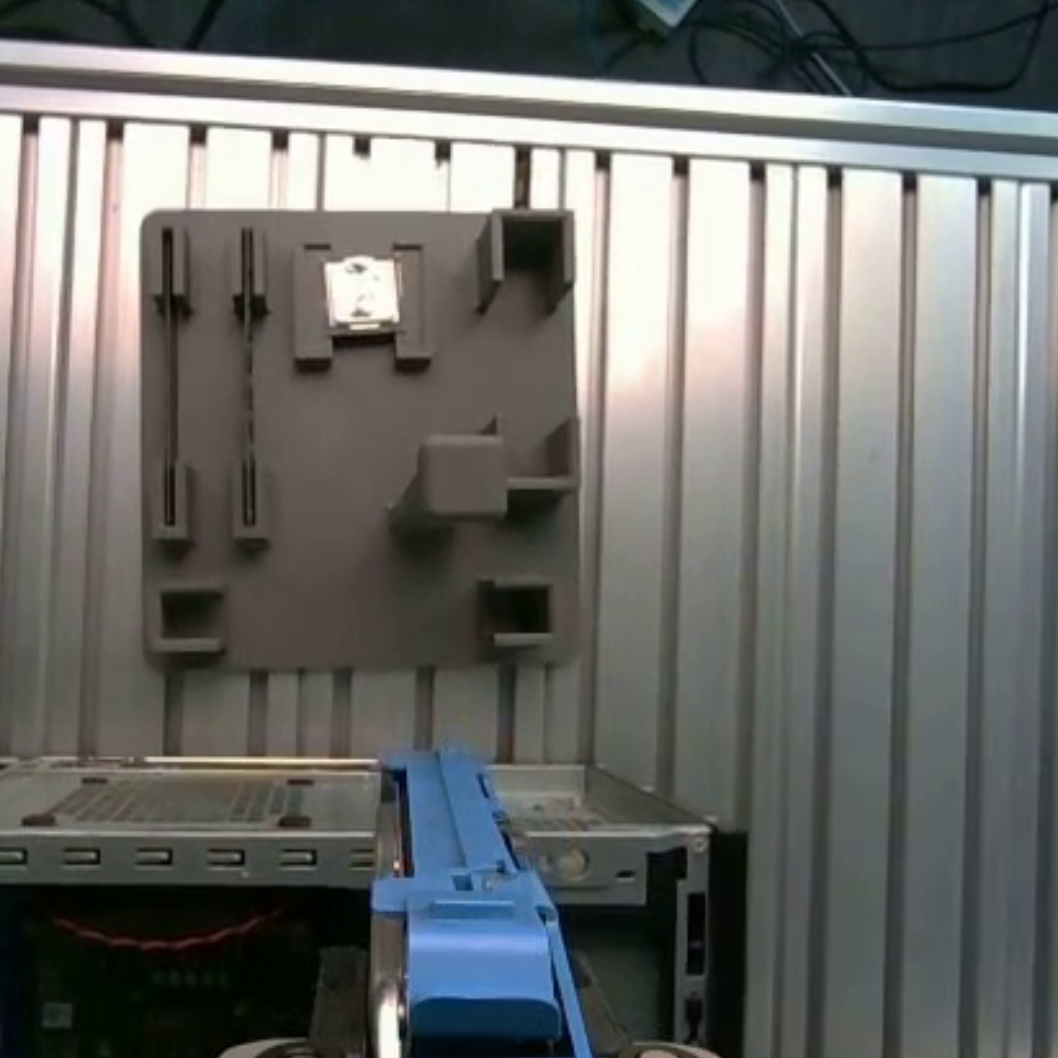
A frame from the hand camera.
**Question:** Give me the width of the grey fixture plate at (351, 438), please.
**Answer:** I'd estimate 20.1 cm.

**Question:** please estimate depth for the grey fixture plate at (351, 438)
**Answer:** 48.2 cm from the camera.

